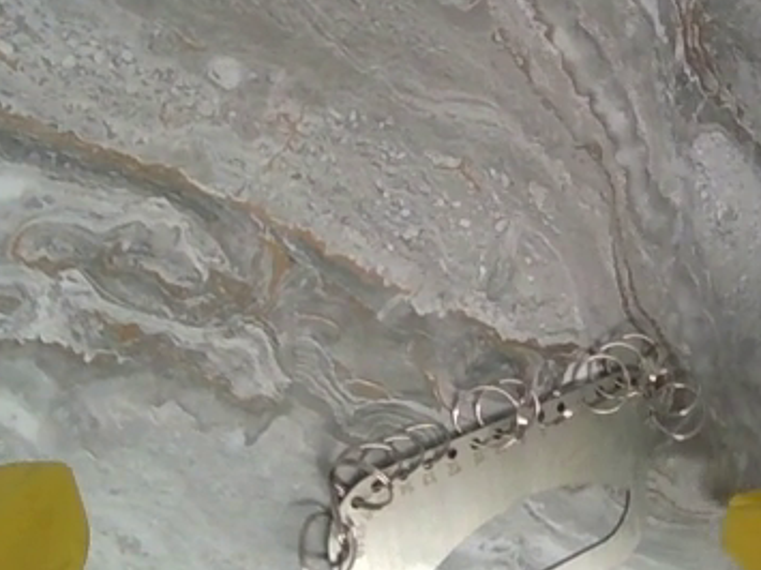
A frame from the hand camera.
- how far till the fingertips are even with the metal plate @ column 485, row 472
- about 7 inches
